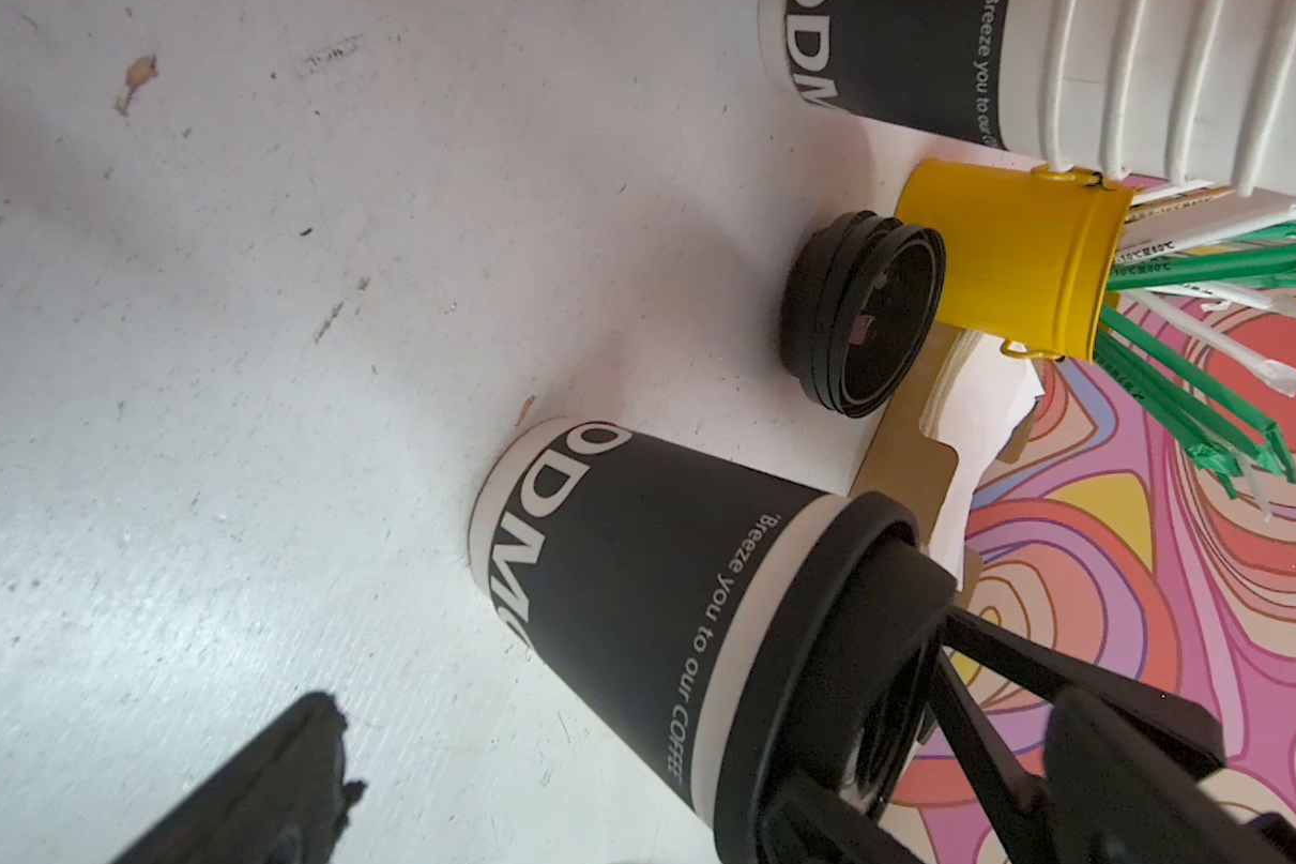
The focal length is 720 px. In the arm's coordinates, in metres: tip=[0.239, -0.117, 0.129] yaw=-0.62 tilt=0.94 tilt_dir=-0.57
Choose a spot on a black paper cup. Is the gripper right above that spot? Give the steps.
Black paper cup: pixel (727, 601)
Going straight down, the gripper lands at: (264, 437)
Gap right in the image ≈ 0.050 m
Gap up in the image ≈ -0.032 m
Image right, in the arm's axes = (cos(yaw), sin(yaw)) = (cos(-0.62), sin(-0.62)) = (0.814, -0.581)
Image up, in the arm's axes = (-sin(yaw), cos(yaw)) = (0.581, 0.814)
Move = gap right × image right + gap up × image up = 0.050 × (0.814, -0.581) + (-0.032) × (0.581, 0.814) = (0.022, -0.055) m
Goal = tip + move = (0.239, -0.117) + (0.022, -0.055) = (0.261, -0.172) m
Length of the move = √(0.022² + (-0.055)²) = 0.059 m
Lined up (within 0.02 m)? 0.059 ≥ 0.02, so no
